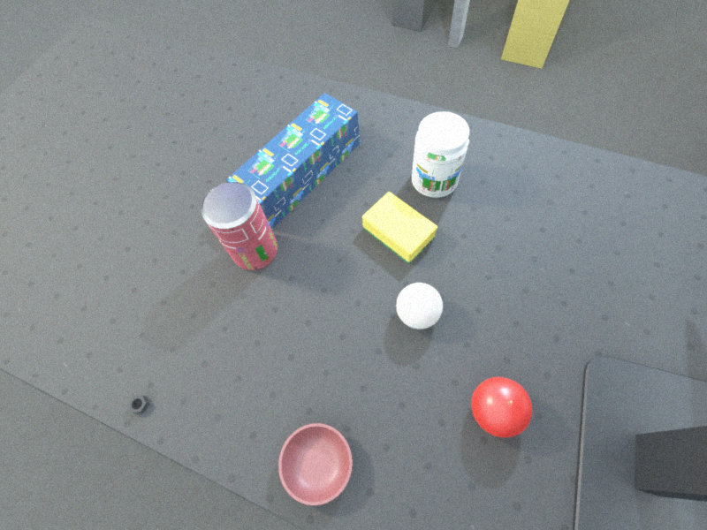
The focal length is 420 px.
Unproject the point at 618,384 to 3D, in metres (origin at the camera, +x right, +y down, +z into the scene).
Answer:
(0.306, 0.139, 0.483)

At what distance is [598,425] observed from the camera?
0.466 meters

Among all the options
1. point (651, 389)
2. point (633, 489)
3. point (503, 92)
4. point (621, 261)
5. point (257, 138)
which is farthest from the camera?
point (503, 92)

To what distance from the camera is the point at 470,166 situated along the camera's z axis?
64.3 centimetres

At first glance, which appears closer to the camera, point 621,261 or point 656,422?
point 656,422

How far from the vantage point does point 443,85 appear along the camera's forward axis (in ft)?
5.327

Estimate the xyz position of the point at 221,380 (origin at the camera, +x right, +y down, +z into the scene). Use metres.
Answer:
(-0.165, 0.144, 0.523)

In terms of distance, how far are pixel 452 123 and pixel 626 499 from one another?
1.536 ft

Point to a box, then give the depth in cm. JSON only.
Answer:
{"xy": [300, 156], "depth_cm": 58.3}

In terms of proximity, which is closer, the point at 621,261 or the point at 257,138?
the point at 621,261

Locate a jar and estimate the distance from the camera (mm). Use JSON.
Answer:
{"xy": [439, 154], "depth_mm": 535}

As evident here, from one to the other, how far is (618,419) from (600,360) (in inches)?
2.57

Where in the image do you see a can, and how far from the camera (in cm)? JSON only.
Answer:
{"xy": [239, 224], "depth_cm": 48.2}

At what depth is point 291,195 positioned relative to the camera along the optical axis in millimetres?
602

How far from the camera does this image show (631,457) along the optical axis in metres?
0.450

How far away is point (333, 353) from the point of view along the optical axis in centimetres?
52.9

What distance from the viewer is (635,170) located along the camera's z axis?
62.2 centimetres

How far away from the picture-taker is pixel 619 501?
0.434 metres

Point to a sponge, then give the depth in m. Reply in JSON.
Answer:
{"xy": [399, 227], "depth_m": 0.566}

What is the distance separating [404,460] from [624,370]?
0.913 ft

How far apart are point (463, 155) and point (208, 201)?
1.080 feet
